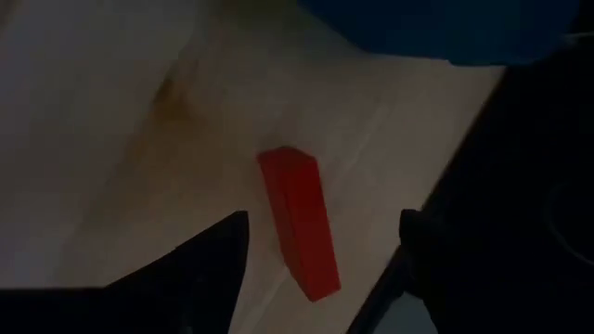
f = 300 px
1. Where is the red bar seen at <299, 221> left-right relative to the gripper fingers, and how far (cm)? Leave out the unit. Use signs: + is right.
-1.0
